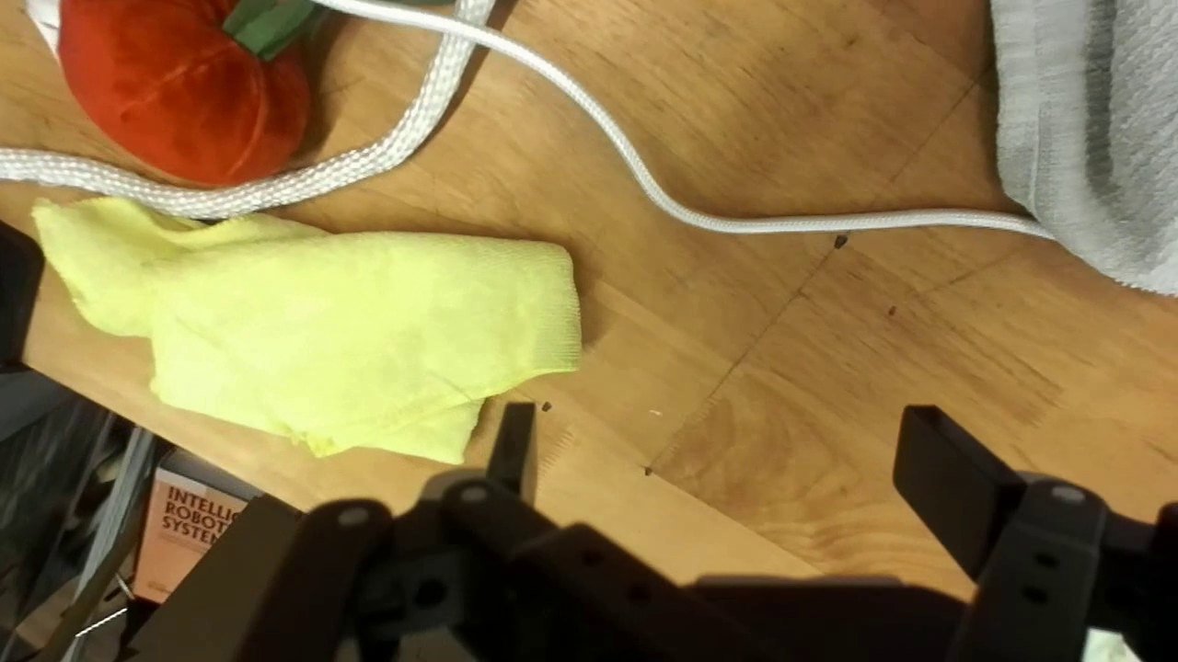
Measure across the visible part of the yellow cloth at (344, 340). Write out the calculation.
True size ≈ 21.6 cm
Endpoints: (78, 313), (578, 365)
Size in pixels = √((578 − 78)² + (365 − 313)²) = 503 px
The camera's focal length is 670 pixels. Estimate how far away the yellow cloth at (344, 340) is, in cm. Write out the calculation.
Depth = focal length × true size ÷ size in pixels = 670 × 21.6 ÷ 503 = 28.8 cm
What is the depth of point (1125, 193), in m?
0.252
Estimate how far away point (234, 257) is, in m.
0.280
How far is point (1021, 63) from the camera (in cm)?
25.2
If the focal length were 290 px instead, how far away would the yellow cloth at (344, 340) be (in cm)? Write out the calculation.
Depth = focal length × true size ÷ size in pixels = 290 × 21.6 ÷ 503 = 12.5 cm
